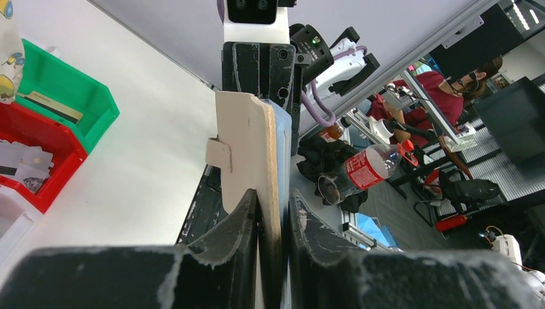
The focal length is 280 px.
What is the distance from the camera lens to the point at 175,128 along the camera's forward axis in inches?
26.96

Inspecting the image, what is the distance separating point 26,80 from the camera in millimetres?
505

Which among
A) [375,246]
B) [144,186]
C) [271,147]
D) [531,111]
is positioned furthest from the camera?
[531,111]

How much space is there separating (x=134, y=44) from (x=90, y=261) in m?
0.842

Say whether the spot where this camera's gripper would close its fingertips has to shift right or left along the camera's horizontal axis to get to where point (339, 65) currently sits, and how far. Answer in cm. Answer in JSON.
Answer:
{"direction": "right", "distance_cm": 10.7}

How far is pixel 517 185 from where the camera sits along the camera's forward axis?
3.535 metres

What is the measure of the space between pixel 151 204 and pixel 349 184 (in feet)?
1.883

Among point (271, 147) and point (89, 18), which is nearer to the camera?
point (271, 147)

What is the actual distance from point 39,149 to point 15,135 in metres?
0.039

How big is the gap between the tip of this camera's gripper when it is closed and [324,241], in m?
0.073

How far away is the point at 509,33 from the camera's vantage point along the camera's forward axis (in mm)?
796

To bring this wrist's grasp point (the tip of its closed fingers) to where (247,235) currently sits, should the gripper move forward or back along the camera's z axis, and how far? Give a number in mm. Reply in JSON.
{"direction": "back", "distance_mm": 66}

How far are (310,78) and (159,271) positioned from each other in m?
0.323

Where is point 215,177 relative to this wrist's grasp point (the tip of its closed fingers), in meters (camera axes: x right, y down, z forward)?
(-0.150, 0.037, 0.536)

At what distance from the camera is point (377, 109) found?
5.535 feet

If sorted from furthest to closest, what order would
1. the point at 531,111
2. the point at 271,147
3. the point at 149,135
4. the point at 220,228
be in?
1. the point at 531,111
2. the point at 149,135
3. the point at 271,147
4. the point at 220,228

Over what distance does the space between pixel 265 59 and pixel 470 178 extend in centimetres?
427.2

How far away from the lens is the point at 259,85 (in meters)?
0.229

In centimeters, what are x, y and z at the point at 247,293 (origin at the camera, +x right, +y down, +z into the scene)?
(-0.6, 2.7, 5.5)

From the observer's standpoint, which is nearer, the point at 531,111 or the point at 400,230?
the point at 400,230

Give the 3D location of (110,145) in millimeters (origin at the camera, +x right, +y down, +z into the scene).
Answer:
(-332, -19, 551)

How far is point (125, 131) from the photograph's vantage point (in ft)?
1.937

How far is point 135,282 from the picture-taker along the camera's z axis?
3.1 centimetres

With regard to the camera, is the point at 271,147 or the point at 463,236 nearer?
the point at 271,147

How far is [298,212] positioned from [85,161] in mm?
541

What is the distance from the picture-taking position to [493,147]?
12.726ft

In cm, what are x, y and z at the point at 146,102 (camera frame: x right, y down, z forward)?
(-31.3, -12.6, 66.4)
